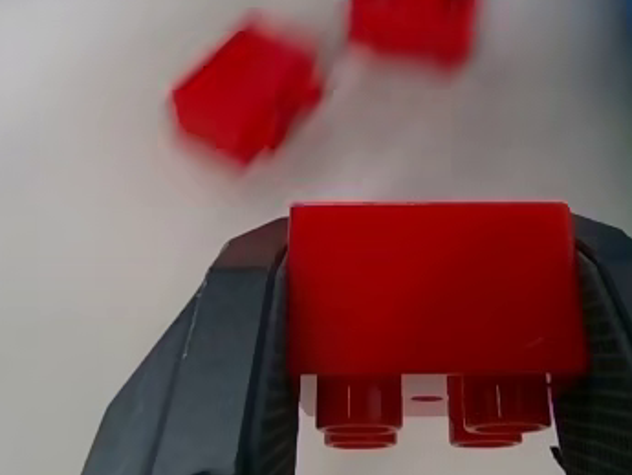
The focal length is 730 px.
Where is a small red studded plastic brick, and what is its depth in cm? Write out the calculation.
Location: (259, 85)
Endpoints: (200, 141), (303, 44)
Apparent span = sqrt((303 - 200)^2 + (141 - 44)^2) = 141 px
True span: about 3.4 cm
Distance = focal length * true span / apparent span = 730 * 3.4 / 141 = 17.6 cm
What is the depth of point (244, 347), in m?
0.068
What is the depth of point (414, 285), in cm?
8.0
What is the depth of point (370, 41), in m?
0.192
